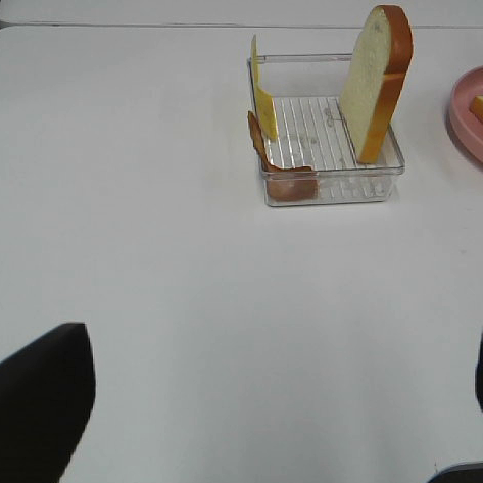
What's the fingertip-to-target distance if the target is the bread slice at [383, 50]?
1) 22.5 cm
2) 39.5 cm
2)

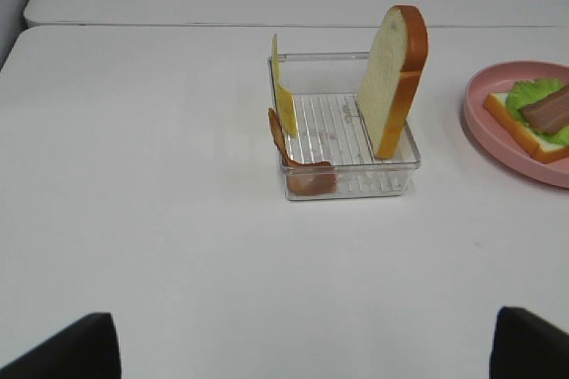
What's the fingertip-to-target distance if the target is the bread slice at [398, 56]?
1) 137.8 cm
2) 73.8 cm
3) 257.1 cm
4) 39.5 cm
4)

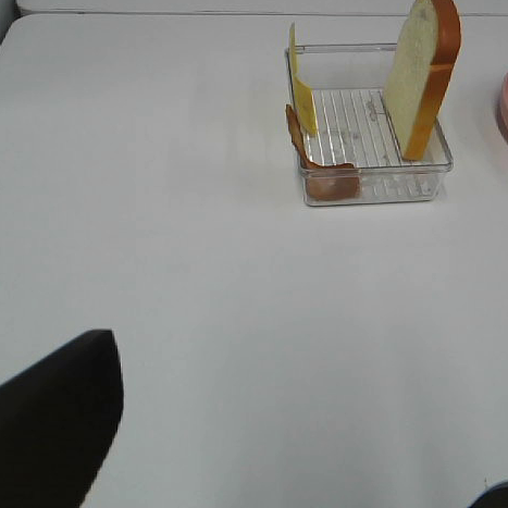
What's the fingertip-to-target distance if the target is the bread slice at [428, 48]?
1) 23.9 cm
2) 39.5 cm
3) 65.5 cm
2)

